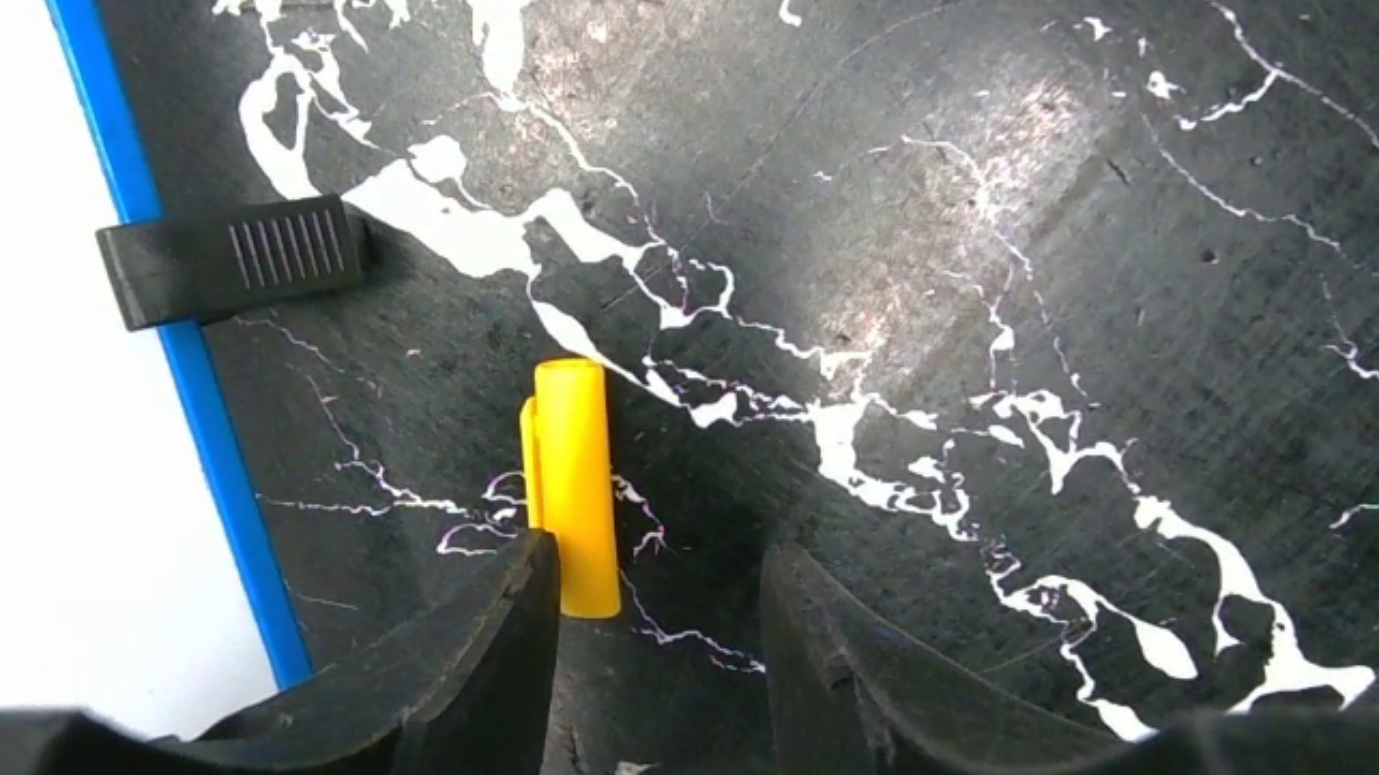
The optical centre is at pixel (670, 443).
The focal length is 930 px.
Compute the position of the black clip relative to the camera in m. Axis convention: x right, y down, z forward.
(-0.057, -0.024, 0.121)
